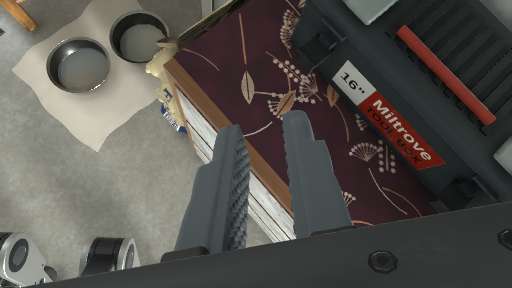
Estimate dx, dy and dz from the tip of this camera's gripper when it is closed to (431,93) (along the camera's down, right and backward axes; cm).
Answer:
(-6.0, 21.6, -26.7)

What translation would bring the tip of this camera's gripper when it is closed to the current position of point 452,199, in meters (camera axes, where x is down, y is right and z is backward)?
(0.079, 0.263, -0.303)

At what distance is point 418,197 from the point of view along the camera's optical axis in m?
0.55

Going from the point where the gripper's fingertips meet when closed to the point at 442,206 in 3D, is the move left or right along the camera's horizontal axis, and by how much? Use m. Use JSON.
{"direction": "right", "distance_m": 0.243}

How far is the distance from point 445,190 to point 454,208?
1.03 inches

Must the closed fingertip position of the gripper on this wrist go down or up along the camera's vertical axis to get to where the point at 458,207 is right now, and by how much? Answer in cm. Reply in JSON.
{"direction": "down", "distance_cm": 8.9}

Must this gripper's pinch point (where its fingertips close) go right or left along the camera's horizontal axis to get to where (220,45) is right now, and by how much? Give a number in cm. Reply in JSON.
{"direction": "left", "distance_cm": 6.4}

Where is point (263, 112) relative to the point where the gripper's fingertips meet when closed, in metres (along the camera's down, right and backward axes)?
(-0.048, 0.008, -0.394)

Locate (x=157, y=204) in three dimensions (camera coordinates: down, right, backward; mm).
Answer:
(221, -360, -1223)

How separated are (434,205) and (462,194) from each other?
4.2 centimetres

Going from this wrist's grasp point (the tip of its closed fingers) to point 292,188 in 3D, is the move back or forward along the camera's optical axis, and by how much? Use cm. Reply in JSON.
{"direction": "back", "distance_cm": 5.2}

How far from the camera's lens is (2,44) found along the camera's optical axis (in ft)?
4.21

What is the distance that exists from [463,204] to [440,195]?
0.112ft

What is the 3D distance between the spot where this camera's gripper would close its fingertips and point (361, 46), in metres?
0.33

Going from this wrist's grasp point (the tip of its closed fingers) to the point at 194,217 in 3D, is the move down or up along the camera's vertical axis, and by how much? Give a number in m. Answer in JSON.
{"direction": "down", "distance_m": 0.025}

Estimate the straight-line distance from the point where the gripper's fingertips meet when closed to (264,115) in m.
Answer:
0.40

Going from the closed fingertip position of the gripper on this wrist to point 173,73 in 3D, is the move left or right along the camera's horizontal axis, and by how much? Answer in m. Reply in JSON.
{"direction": "left", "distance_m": 0.139}

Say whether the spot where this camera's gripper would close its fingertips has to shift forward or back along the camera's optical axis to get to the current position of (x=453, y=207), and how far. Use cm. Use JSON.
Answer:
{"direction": "forward", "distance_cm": 30.1}

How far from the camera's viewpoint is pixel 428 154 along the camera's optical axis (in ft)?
1.59

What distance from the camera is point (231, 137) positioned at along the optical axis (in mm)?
139
